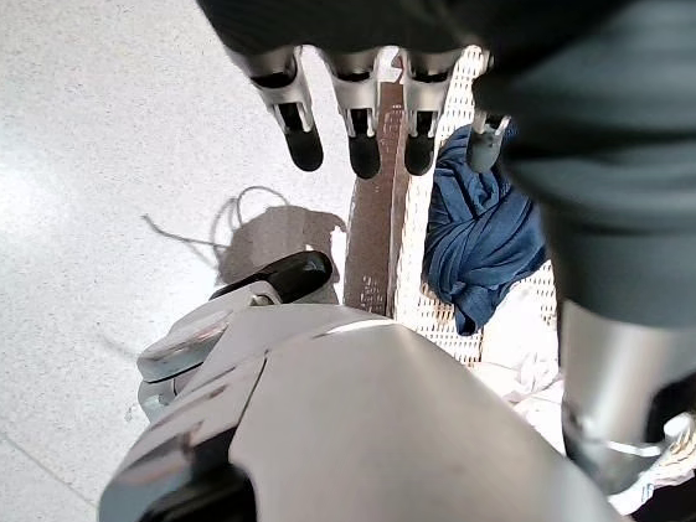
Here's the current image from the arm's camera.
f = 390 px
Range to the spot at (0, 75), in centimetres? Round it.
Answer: I'd say 61 cm.
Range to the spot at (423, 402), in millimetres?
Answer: About 76 mm from the camera.
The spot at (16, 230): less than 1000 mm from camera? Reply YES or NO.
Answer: YES
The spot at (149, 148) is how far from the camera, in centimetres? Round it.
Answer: 65 cm.
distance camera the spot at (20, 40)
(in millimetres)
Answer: About 621 mm.
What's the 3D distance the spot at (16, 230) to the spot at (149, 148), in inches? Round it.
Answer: It comes to 9 in.
